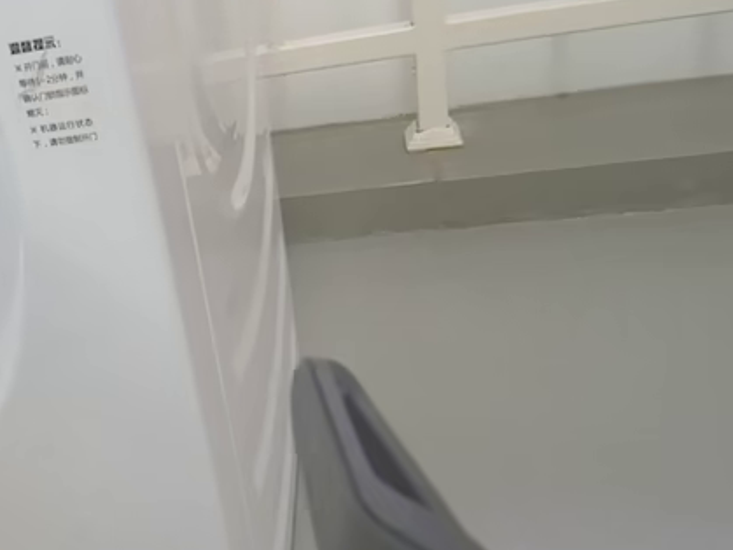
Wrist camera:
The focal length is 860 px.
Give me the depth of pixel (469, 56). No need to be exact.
about 1.24 m
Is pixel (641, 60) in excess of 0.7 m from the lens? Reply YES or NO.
YES
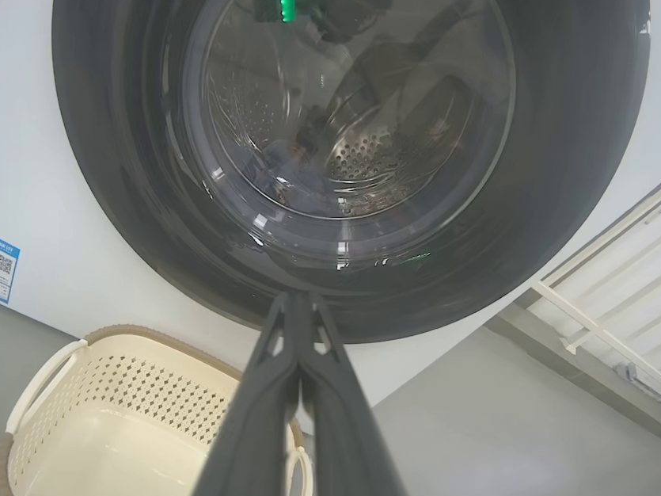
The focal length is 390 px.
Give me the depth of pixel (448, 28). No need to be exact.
about 0.31 m
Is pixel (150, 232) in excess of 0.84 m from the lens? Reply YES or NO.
NO
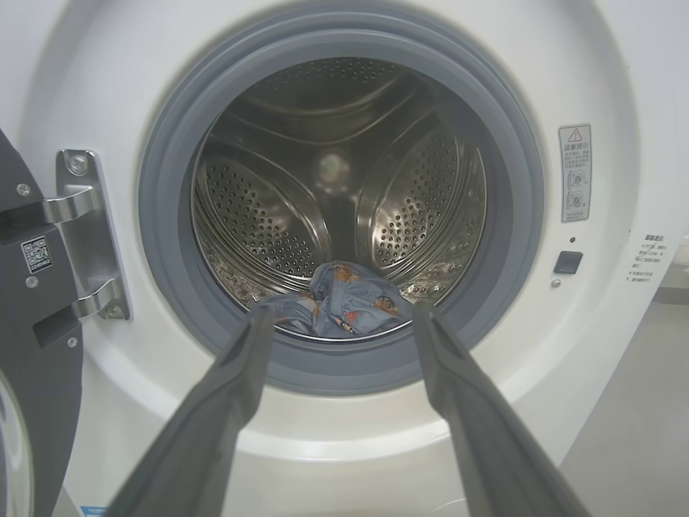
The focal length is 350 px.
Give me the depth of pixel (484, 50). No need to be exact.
about 0.22 m
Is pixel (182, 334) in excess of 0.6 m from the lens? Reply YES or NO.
NO
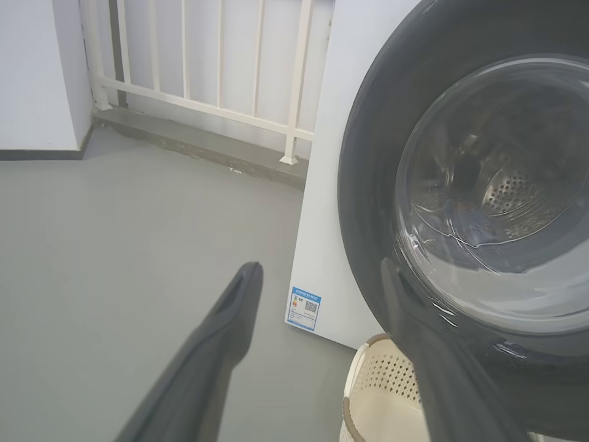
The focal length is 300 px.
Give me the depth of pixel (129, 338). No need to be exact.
about 0.63 m
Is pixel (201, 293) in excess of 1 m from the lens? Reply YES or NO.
NO
